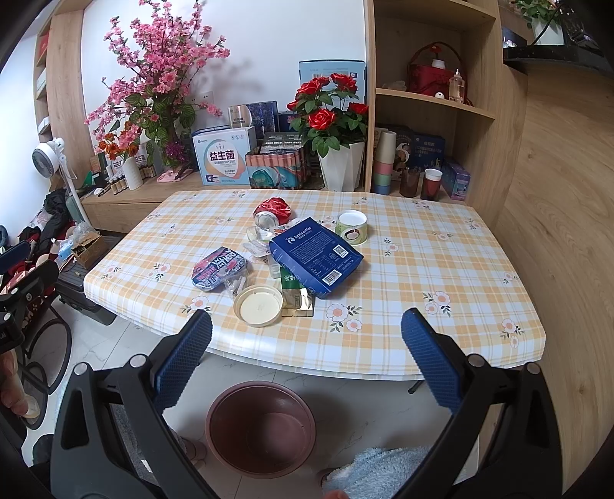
<question>Distance of pixel <406, 263> from camera < 300 millimetres?</question>
<answer>No</answer>
<question>Is the gap between the camera and pixel <331, 277> smaller than 200 millimetres?</question>
<answer>No</answer>
<question>Camera distance of pixel <119, 228>?</question>
<answer>1168 millimetres</answer>
<question>How far away does pixel <259, 237> sit from the point where this was shot?</question>
<answer>584 millimetres</answer>
<question>Range to pixel <165, 186>?</question>
<answer>1054 millimetres</answer>
<question>Roughly how far is pixel <259, 237> from pixel <175, 225> in the actual scene?</question>
<answer>313 millimetres</answer>
<question>how far pixel <165, 186> from pixel <119, 228></question>
<answer>521 millimetres</answer>
<question>Pixel <470, 145> — depth?</question>
<answer>697 millimetres</answer>
